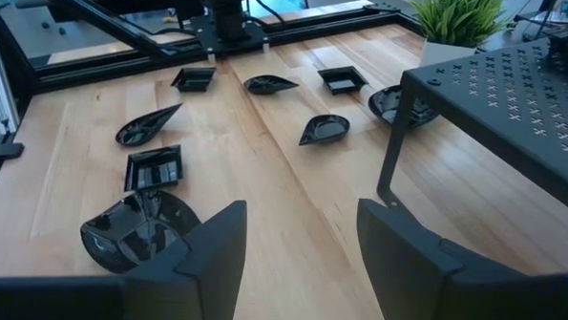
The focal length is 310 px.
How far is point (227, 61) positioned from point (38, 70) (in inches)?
12.85

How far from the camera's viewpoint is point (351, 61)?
55.2 centimetres

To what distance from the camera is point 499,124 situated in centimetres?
18.0

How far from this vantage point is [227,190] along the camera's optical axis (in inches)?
13.14

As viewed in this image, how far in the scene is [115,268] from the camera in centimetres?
25.1

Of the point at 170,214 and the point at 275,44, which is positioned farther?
the point at 275,44

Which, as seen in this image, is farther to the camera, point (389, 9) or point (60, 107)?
point (389, 9)

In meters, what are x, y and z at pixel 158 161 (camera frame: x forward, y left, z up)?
(0.358, 0.147, -0.002)

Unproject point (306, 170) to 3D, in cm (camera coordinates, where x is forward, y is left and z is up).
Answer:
(35.3, -2.6, -1.2)

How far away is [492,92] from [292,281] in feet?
0.661

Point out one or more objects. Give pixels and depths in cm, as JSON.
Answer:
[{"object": "teardrop plate", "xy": [325, 129], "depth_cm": 38.8}]

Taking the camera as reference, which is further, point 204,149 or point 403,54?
point 403,54

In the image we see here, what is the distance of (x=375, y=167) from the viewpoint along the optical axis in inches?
13.92

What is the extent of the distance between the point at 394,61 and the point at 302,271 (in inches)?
16.84

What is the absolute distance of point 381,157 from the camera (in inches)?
14.39

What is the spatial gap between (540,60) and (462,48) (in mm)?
207

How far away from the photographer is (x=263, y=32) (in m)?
0.600

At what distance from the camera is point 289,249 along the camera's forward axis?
279 millimetres
